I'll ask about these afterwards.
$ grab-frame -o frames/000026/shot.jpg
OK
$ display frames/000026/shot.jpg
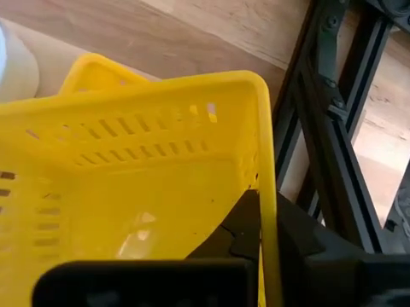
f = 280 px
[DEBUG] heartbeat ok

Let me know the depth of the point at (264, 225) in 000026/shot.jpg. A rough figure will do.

80 millimeters

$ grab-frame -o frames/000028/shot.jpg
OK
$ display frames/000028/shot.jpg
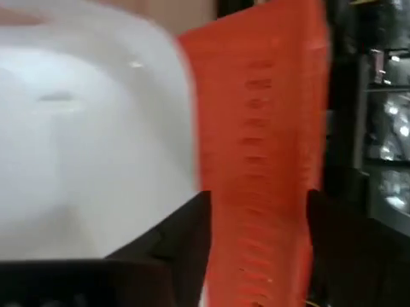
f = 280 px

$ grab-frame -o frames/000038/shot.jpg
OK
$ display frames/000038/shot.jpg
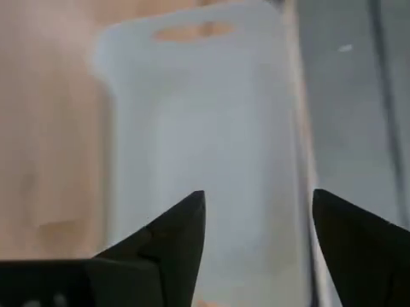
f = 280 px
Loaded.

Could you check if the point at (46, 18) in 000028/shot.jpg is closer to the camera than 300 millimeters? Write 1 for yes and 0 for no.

1

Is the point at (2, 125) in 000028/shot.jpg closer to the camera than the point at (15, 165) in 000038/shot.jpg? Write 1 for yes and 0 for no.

1

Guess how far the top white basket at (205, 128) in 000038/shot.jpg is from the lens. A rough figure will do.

321 millimeters

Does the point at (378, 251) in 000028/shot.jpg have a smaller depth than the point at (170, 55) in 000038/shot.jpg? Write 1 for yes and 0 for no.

1

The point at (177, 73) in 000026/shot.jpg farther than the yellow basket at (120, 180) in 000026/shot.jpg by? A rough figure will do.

32 millimeters

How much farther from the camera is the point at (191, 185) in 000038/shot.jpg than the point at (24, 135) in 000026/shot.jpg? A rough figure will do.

180 millimeters

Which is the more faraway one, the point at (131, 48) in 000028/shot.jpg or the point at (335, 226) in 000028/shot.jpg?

The point at (131, 48) in 000028/shot.jpg

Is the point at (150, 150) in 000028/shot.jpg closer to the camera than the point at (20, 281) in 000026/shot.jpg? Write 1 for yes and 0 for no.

0

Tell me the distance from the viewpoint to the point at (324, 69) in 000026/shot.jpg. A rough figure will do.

198 millimeters

